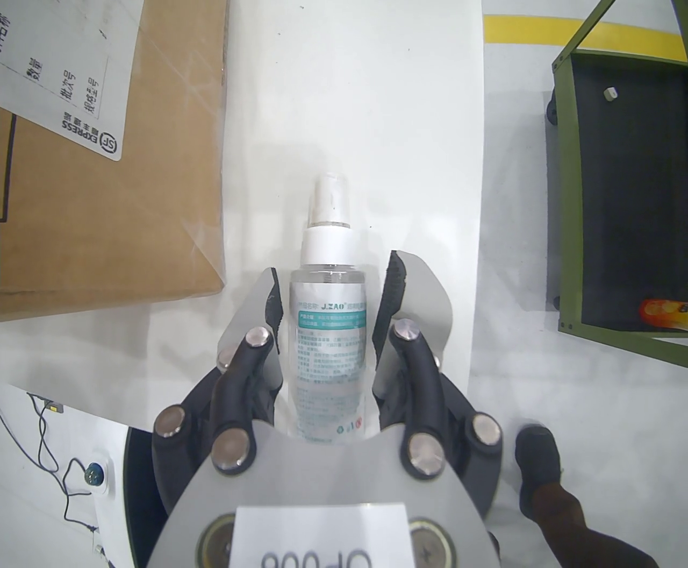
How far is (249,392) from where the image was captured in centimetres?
7.2

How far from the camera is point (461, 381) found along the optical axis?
138 millimetres

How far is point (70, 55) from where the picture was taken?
73mm

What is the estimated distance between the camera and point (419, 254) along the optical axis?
0.142 m

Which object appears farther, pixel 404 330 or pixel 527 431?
pixel 527 431

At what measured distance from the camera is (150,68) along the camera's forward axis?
4.19 inches

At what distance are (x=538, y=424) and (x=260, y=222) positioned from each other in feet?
2.974

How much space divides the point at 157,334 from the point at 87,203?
0.118 meters

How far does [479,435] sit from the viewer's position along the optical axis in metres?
0.063

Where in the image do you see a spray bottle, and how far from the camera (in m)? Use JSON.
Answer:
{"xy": [328, 344], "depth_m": 0.115}

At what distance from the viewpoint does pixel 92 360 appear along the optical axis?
0.185 m

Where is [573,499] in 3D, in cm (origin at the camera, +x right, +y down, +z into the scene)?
(56.5, 53.0, 52.8)

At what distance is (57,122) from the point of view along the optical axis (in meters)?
0.073

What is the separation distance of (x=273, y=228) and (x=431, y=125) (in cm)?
11.0

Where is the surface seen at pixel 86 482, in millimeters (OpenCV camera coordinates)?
(-506, 425, 474)

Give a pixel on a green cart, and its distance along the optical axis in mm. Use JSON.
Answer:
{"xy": [566, 189], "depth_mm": 553}

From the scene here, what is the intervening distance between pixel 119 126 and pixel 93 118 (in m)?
0.011

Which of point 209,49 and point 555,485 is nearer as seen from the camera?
point 209,49

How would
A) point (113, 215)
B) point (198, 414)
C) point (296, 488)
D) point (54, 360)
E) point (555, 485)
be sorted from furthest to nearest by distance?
1. point (555, 485)
2. point (54, 360)
3. point (113, 215)
4. point (198, 414)
5. point (296, 488)
